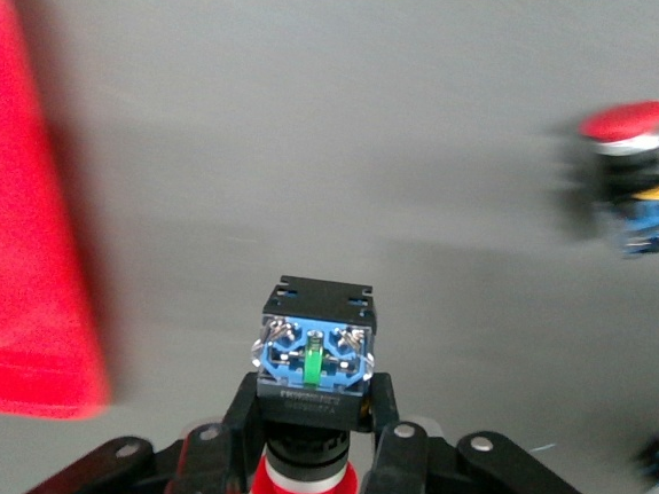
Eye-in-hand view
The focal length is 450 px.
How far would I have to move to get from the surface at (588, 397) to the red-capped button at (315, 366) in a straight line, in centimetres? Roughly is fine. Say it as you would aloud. Twenty-eight centimetres
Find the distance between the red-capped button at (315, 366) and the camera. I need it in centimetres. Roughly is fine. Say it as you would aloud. Thirteen centimetres
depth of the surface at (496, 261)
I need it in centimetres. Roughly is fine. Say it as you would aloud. Twenty-eight centimetres
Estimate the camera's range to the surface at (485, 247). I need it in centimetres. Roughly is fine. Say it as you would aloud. Twenty-eight centimetres
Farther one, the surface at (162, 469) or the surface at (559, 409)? The surface at (559, 409)
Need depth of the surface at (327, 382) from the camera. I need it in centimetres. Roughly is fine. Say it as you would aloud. Thirteen centimetres
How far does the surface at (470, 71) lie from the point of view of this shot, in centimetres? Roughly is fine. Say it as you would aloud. Twenty-four centimetres
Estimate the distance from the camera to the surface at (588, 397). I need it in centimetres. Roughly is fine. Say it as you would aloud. Thirty-one centimetres
